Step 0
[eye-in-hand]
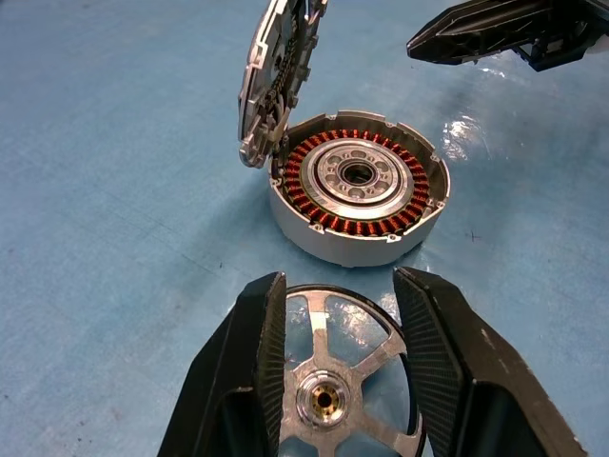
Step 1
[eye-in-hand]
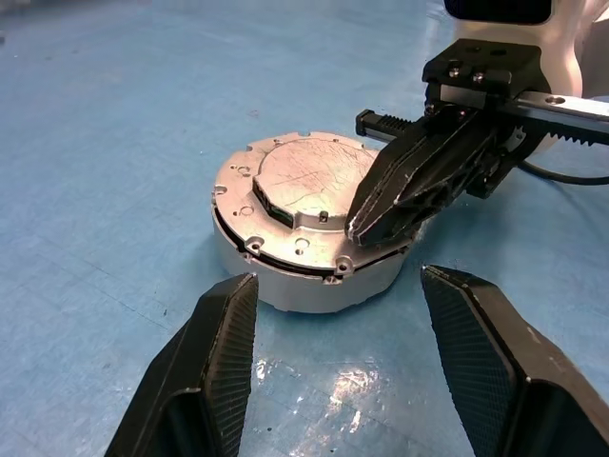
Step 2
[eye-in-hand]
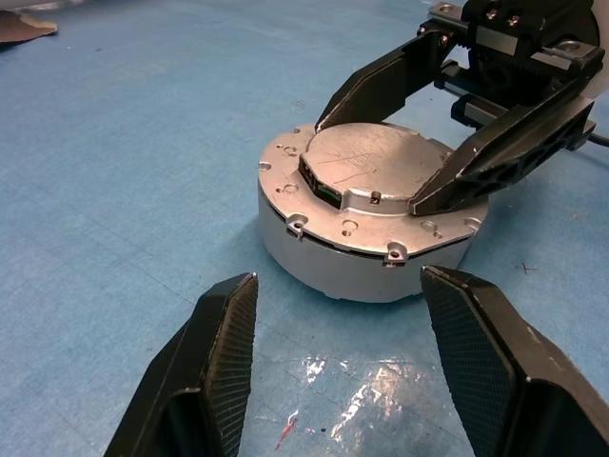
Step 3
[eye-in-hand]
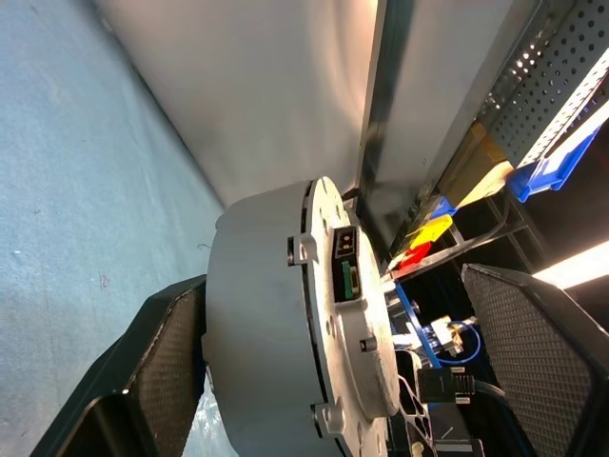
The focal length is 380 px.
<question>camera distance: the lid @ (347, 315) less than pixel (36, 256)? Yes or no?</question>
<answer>Yes.</answer>
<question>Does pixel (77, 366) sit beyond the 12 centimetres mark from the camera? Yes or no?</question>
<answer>Yes.</answer>
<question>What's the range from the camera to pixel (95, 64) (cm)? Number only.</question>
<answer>41.8</answer>
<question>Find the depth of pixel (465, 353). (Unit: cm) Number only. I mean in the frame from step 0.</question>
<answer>6.4</answer>
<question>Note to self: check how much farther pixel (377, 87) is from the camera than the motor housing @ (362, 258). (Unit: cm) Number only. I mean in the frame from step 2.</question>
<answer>4.4</answer>
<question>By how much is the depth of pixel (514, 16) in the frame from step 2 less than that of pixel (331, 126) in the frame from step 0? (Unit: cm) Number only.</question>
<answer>7.2</answer>
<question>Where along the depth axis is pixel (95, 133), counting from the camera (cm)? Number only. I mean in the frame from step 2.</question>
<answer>22.6</answer>
